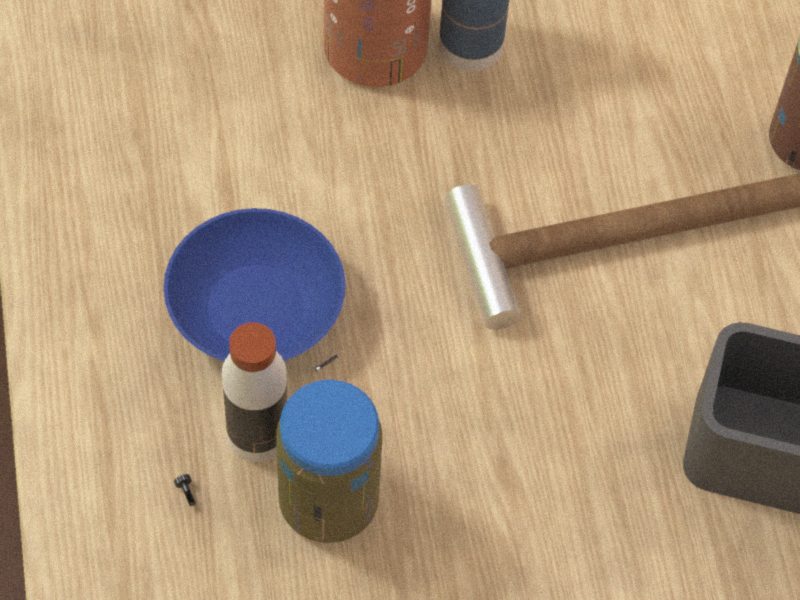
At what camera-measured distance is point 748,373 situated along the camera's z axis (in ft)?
4.877

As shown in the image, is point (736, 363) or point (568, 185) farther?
point (568, 185)

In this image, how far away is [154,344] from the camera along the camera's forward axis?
151.5 centimetres

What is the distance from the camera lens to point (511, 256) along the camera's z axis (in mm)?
1537

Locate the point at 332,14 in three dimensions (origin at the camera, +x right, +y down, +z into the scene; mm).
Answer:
(-51, -214, 1576)

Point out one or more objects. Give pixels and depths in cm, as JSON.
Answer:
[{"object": "bottle", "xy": [253, 392], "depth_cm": 138.4}, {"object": "hammer", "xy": [593, 233], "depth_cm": 154.6}]

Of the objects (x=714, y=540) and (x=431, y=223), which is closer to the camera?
(x=714, y=540)

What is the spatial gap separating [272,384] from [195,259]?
17.8 cm

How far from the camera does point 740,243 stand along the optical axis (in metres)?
1.574

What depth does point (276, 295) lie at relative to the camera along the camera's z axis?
1.534 m

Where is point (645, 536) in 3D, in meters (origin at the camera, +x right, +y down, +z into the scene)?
(0.170, 0.163, 1.454)

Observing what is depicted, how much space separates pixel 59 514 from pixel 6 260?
0.687 feet

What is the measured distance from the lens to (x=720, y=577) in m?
1.441

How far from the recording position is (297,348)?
1.495 m

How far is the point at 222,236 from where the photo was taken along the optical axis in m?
1.537

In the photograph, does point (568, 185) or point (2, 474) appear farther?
point (2, 474)

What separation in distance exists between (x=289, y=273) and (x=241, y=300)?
1.62 inches

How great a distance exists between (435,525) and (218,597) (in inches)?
6.18
